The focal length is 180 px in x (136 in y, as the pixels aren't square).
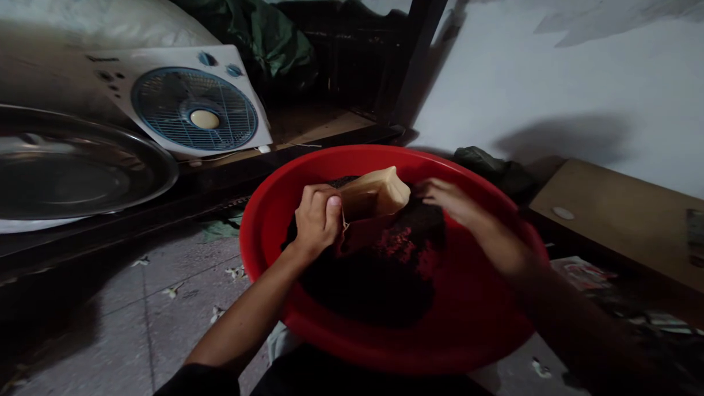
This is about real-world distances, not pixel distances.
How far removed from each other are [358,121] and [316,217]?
2.770 ft

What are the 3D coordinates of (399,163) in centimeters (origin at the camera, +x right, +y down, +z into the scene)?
(15.3, -14.8, 60.3)

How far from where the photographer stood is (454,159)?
1.110 meters

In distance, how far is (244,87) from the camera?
46.7 centimetres

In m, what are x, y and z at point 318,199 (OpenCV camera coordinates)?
(-0.043, 0.003, 0.229)

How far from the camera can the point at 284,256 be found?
10.60 inches

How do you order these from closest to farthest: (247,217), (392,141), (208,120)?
(247,217)
(208,120)
(392,141)

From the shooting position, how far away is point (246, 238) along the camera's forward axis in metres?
0.339

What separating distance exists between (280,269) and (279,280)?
0.055 ft

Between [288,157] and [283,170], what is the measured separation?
27.0 centimetres

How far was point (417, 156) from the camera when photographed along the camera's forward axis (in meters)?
0.595

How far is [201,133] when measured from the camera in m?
0.501

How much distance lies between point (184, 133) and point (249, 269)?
1.800 feet

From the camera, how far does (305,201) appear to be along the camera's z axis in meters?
0.249

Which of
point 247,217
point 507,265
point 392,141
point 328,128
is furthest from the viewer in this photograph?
point 392,141

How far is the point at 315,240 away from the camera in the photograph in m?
0.255

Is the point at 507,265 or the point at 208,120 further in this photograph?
the point at 208,120

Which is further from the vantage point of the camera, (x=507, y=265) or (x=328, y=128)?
(x=328, y=128)

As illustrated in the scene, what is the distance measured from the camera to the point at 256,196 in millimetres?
400

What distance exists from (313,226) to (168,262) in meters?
1.251

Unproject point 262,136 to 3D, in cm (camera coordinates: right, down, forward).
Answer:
(-32.4, -29.4, 61.7)

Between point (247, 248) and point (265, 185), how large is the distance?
193mm

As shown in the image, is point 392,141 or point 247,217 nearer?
point 247,217
